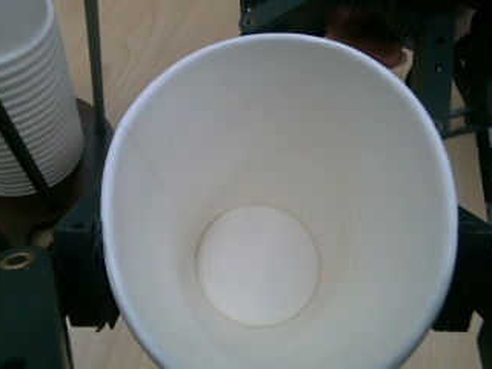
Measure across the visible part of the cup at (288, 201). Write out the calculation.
True size ≈ 6.5 cm
Edge pixels: (102, 201), (455, 201)
Apparent size = 455 - 102 = 353 px
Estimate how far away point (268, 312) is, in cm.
10.4
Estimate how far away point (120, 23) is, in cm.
32.5
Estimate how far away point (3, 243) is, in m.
0.154
